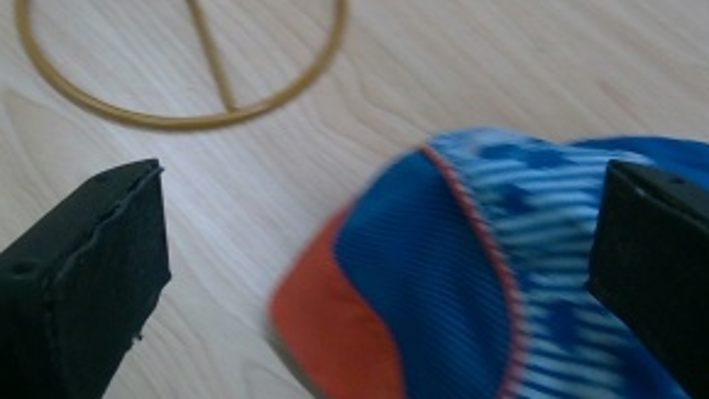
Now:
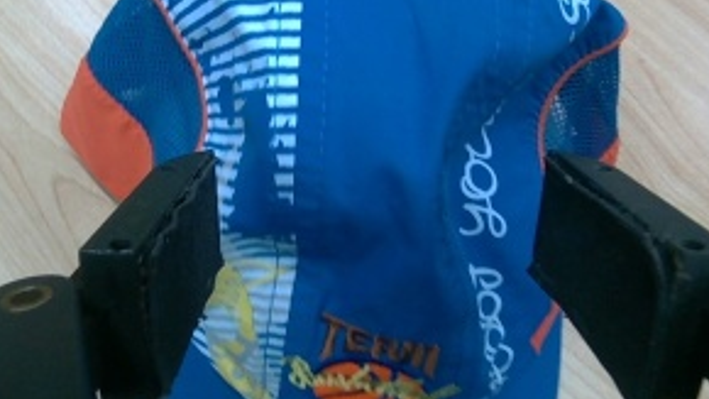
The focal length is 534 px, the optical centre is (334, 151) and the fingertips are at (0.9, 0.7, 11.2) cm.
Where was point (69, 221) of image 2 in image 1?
out of view
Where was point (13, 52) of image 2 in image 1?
[201, 225]
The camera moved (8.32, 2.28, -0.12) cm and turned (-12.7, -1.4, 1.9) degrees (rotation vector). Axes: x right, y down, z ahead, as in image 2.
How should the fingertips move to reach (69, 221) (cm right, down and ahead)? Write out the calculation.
In image 1: out of view, so can't triangulate
Estimated depth ≈ 20.2 cm
Right of the camera = (x - centre x) * depth / focal length = (69 - 334) * 20.2 / 534 = -10.0 cm
Down from the camera = (y - centre y) * depth / focal length = (221 - 151) * 20.2 / 534 = 2.6 cm
Offset = (right, down, depth) - fingertips = (-10.0, 2.6, 20.2) - (0.9, 0.7, 11.2) = (-10.9, 1.9, 9.0) cm
Is that point where the fingertips would close? no
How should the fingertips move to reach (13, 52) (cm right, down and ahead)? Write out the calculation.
In image 1: (201, 225)
Lens distortion: small
Corrected for the turn = (201, 225) rotated by (12.7, 1.4, -1.9) degrees = (216, 110)
Parallax in x = 216 - 13 = 203 px
Pixels from centre = 216 - 334 = -118 px
Depth = (focal length * move right - pixels from centre * move ahead) / parallax = (534 * 8.32 - (-118) * (-0.12)) / 203 = (4442.88 - 14.16) / 203 = 4428.72 / 203 = 21.8 cm
Right of the camera = (x - centre x) * depth / focal length = (13 - 334) * 21.8 / 534 = -13.1 cm
Down from the camera = (y - centre y) * depth / focal length = (52 - 151) * 21.8 / 534 = -4.0 cm
Offset = (right, down, depth) - fingertips = (-13.1, -4.0, 21.8) - (0.9, 0.7, 11.2) = (-14.0, -4.7, 10.6) cm
Is that point where the fingertips would close? no
